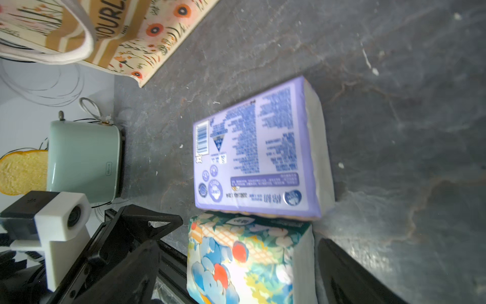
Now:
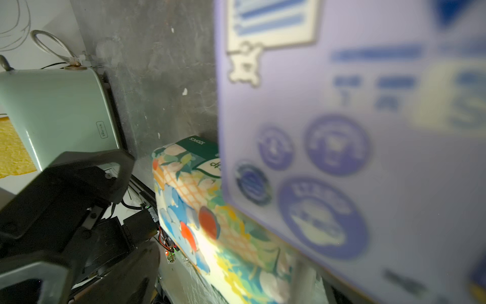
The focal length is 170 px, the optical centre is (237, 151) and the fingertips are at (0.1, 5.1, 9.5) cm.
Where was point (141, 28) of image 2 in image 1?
[163, 112]
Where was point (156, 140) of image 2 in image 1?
[153, 176]
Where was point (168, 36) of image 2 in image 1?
[178, 119]
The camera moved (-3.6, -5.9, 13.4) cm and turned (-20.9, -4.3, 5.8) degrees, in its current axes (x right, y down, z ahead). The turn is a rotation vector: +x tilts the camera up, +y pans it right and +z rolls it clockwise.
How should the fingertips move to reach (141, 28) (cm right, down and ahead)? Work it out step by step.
Match in image 1: (163, 112)
Lens distortion: small, but non-square pixels can throw off triangulation
Estimated depth ≈ 20.8 cm
Right of the camera ≈ -11.8 cm
Down from the camera ≈ -14.1 cm
From the fingertips = (right, down, depth) - fingertips = (-11.8, -14.1, 20.8) - (0.1, 5.1, 9.5) = (-11.9, -19.2, 11.3) cm
Between the fingers? no
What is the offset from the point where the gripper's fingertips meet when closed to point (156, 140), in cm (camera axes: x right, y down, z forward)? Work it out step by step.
Match in image 1: (153, 176)
Lens distortion: small, but non-square pixels can throw off triangulation
Estimated depth ≈ 28.5 cm
Right of the camera = (x - centre x) · depth / focal length = (156 - 237) · 28.5 / 170 = -13.6 cm
Down from the camera = (y - centre y) · depth / focal length = (140 - 151) · 28.5 / 170 = -1.8 cm
From the fingertips = (right, down, depth) - fingertips = (-13.6, -1.8, 28.5) - (0.1, 5.1, 9.5) = (-13.7, -6.9, 19.0) cm
Between the fingers? no
